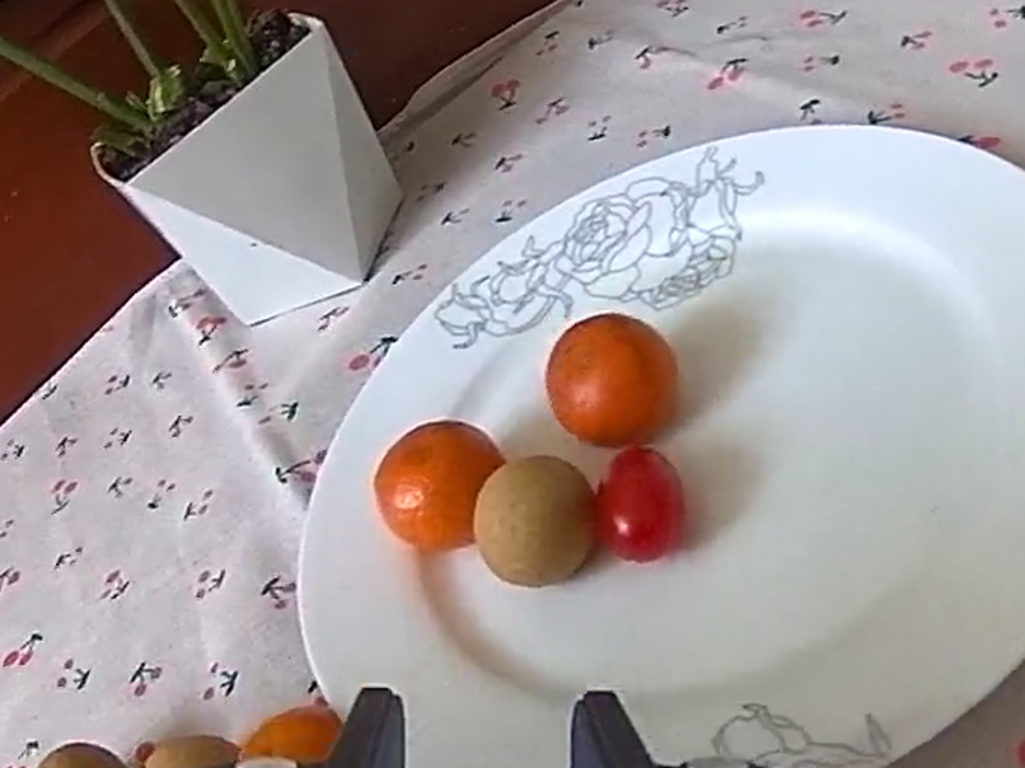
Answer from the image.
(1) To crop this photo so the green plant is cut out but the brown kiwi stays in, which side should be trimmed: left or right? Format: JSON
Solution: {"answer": "left"}
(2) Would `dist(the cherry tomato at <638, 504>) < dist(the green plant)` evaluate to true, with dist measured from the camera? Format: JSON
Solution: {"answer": "yes"}
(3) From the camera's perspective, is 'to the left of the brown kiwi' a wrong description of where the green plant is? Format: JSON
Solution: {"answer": "no"}
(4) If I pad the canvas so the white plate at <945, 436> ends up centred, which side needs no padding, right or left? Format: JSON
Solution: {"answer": "left"}
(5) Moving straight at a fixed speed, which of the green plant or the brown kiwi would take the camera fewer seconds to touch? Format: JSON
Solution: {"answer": "the brown kiwi"}
